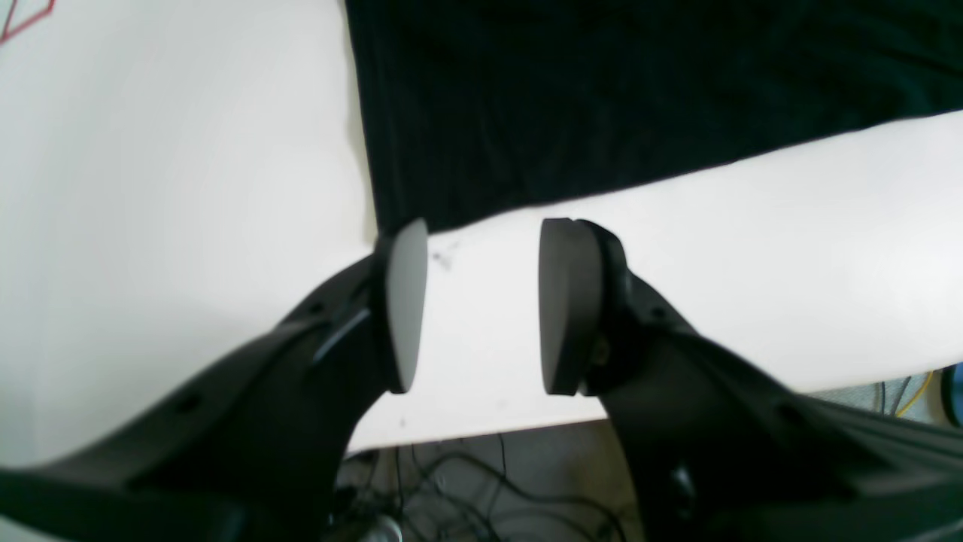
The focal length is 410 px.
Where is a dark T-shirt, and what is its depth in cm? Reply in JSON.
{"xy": [543, 100], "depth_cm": 22.5}
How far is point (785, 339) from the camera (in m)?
0.196
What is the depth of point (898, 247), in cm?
19.4
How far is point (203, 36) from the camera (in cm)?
27.2
